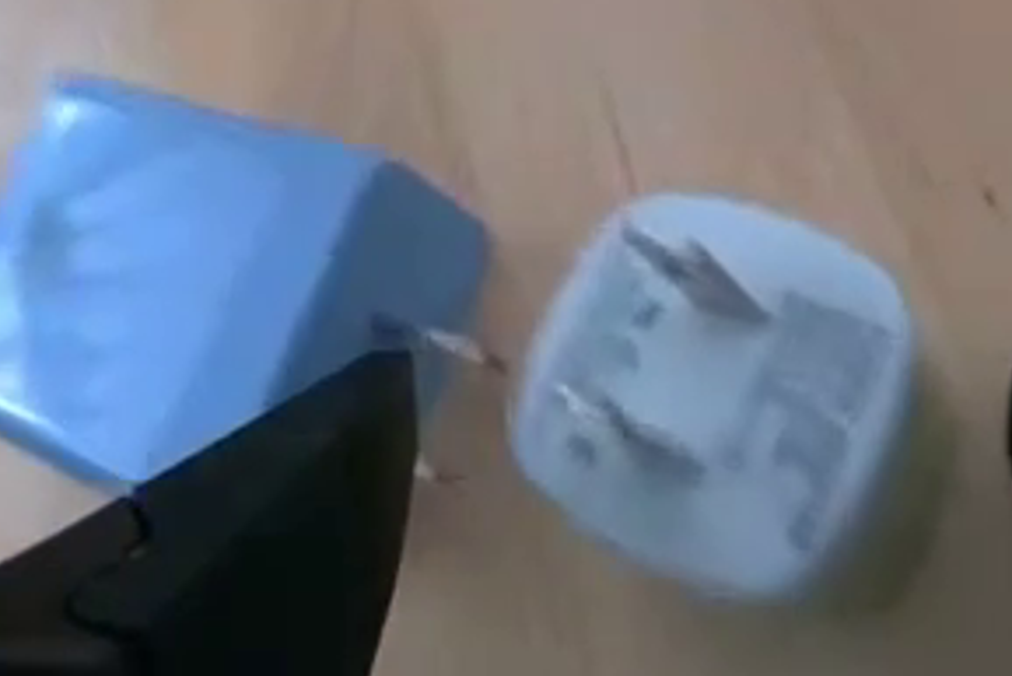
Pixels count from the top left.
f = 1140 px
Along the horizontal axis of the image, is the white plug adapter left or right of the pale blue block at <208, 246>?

right

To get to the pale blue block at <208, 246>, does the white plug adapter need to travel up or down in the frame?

up

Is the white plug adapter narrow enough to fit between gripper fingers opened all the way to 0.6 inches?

no

